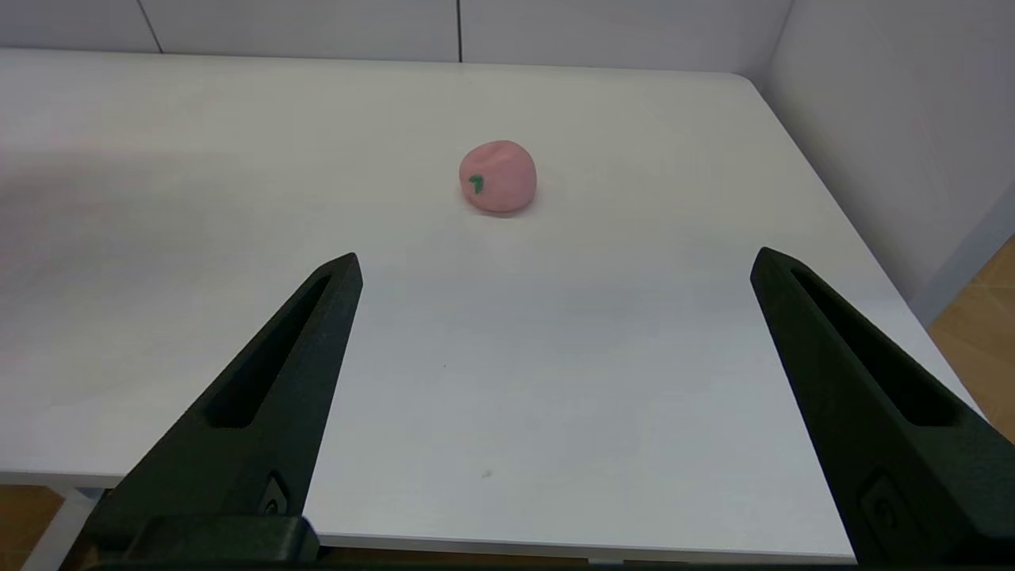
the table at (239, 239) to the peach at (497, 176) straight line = 20.8 centimetres
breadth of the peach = 6.3 centimetres
